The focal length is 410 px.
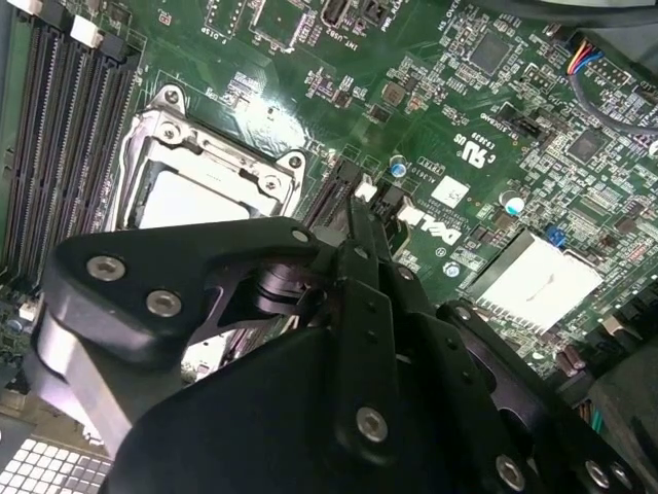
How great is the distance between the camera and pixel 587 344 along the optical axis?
0.225 metres

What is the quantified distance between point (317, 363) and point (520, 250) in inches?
5.64

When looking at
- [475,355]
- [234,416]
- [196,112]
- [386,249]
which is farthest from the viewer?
[196,112]

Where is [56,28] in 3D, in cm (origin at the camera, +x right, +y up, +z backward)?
(-9.3, 7.4, -13.8)

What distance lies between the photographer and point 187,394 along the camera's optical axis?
0.062 metres

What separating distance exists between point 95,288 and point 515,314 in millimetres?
196

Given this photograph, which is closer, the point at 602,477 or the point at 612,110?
the point at 602,477

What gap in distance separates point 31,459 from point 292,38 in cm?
26.0

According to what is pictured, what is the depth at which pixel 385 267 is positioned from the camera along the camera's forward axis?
13.1 centimetres

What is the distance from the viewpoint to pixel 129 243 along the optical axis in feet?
0.264

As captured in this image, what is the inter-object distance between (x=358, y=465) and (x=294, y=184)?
0.137m

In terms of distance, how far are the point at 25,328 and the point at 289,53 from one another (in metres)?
0.210

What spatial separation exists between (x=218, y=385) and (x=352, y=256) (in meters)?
0.063

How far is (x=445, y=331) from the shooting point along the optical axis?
0.099 metres

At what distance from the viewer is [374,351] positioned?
0.264 feet

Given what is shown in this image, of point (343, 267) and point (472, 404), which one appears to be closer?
point (472, 404)

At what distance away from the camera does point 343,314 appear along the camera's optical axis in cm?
8.7

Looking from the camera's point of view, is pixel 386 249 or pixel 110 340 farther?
pixel 386 249

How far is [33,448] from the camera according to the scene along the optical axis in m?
0.229

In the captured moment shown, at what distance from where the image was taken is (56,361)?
73 millimetres

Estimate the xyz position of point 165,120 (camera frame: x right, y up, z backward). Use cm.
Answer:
(-6.6, 5.0, -16.5)

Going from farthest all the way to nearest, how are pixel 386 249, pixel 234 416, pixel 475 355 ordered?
pixel 386 249, pixel 475 355, pixel 234 416

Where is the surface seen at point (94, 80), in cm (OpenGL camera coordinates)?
(-9.2, 6.4, -15.9)
